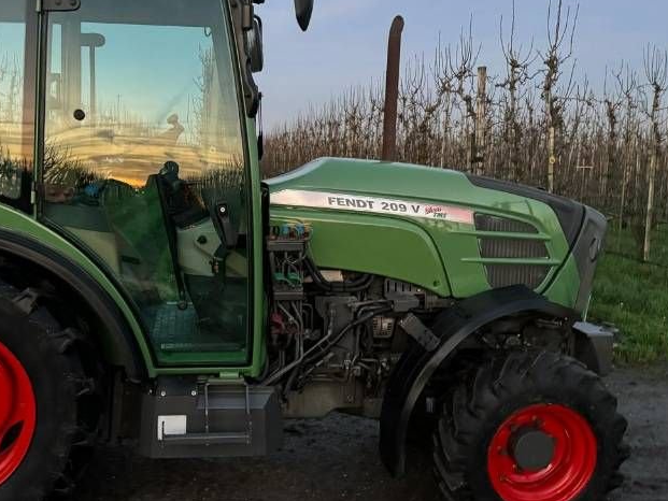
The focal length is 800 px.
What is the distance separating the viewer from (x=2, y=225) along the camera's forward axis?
307 cm

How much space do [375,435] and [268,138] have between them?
29.5 m

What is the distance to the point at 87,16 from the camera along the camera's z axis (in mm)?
3099

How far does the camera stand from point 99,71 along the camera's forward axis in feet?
10.3

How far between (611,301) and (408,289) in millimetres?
6128

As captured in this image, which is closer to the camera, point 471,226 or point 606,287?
point 471,226

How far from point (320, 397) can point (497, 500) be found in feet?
2.89

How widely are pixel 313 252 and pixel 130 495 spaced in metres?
1.45

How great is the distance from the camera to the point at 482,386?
3404mm

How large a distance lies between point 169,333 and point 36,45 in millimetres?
1283

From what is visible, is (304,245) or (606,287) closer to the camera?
(304,245)

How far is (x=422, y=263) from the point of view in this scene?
371 centimetres

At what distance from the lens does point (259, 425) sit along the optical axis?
3.25 m

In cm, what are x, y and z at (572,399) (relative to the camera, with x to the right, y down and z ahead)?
(99, 62, 343)

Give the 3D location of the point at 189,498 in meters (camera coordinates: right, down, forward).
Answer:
(-0.68, 1.18, 3.73)

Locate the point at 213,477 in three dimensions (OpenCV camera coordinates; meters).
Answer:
(-0.61, 1.15, 4.00)

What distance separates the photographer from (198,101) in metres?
3.22

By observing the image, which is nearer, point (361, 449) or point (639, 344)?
point (361, 449)

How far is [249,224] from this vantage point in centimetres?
326

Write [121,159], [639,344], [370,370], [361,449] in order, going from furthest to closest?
[639,344] > [361,449] > [370,370] > [121,159]

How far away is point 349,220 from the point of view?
366cm

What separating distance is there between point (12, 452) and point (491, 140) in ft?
47.2

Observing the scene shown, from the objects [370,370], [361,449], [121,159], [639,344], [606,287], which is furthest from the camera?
[606,287]
